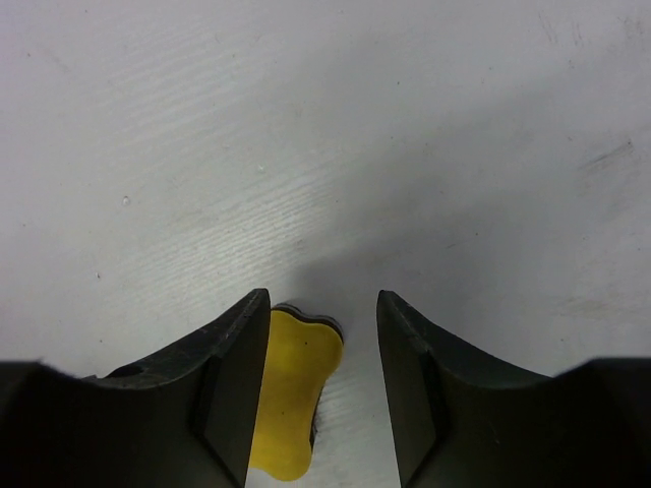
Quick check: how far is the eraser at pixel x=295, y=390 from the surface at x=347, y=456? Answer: 0.049 m.
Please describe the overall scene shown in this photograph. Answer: The photograph shows a pale, smooth surface with faint smudges, small specks and a soft shadow across it. Two black gripper fingers enter from the lower corners, and a yellow object with rounded ends and a dark layer beneath it lies partly behind the left finger. The rest of the surface is largely empty.
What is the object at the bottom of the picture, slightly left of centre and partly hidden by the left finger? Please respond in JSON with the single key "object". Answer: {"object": "a yellow item with rounded ends and a dark layer beneath it, probably an eraser"}
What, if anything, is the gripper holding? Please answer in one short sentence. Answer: The gripper does not appear to be holding anything, as its fingers are apart.
